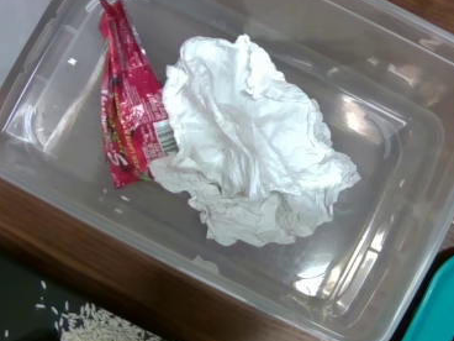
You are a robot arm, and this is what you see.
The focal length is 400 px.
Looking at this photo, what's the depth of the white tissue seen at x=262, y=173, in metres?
0.287 m
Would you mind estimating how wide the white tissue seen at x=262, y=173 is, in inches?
4.5 in
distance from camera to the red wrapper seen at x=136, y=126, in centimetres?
29.7 cm
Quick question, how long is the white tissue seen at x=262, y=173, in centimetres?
16.3 cm
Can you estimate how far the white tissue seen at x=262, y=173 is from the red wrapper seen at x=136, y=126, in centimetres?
10.0 cm
